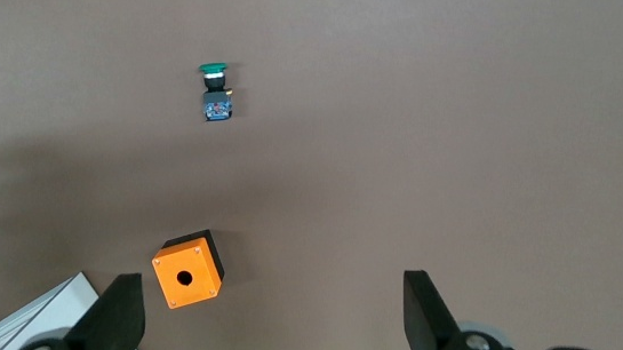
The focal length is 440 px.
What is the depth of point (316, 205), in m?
0.66
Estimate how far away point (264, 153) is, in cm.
64.9
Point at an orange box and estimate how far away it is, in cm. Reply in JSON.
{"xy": [190, 271], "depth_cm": 61.1}
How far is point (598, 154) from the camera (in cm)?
63.9
